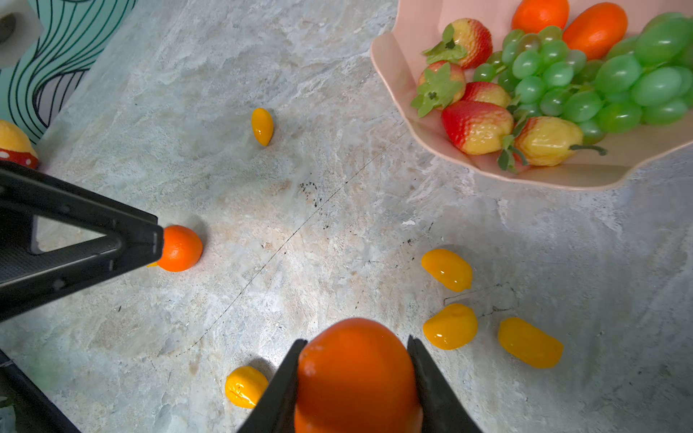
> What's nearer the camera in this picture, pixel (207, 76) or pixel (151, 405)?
Pixel (151, 405)
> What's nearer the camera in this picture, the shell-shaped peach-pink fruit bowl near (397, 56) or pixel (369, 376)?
Pixel (369, 376)
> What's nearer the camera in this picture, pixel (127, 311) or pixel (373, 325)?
Pixel (373, 325)
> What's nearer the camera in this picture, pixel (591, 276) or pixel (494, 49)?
Pixel (591, 276)
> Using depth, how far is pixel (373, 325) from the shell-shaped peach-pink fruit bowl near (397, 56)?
About 0.221 metres
